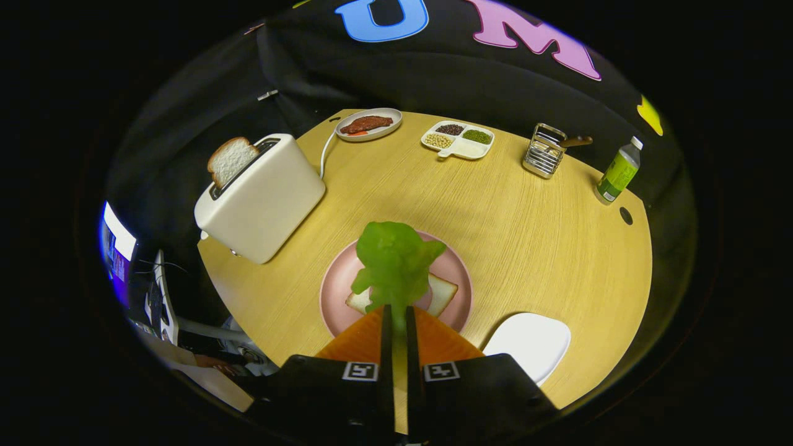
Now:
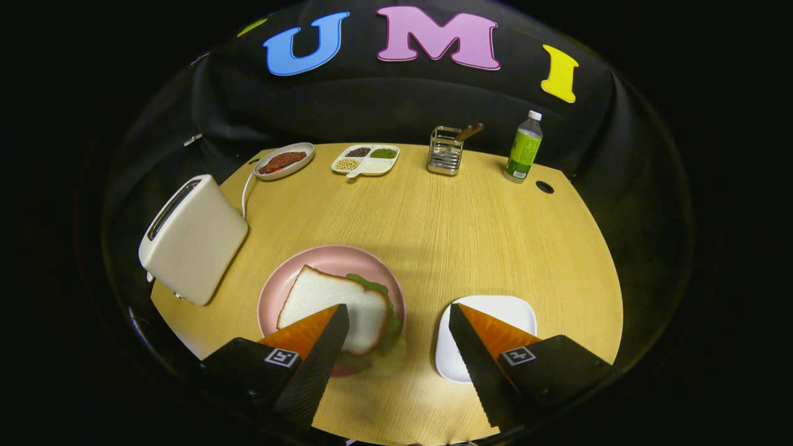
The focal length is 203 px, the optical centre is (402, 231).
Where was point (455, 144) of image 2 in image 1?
[556, 148]
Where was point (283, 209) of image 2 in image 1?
[364, 177]
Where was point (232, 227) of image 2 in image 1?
[307, 186]
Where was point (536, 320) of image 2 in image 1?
[566, 349]
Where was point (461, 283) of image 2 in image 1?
[527, 298]
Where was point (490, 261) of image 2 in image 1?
[558, 281]
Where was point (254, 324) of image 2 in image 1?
[314, 295]
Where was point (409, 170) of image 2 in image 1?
[503, 161]
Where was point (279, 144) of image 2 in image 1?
[363, 106]
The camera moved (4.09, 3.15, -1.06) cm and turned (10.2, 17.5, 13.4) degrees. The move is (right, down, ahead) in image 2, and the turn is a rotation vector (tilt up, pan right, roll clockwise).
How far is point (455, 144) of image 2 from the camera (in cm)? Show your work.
Same point in image 1: (556, 148)
Lens distortion: too large to triangulate
Estimated depth ~ 38.5 cm
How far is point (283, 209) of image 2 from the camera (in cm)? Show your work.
Same point in image 1: (364, 177)
Lens distortion: too large to triangulate
Estimated depth ~ 38.8 cm
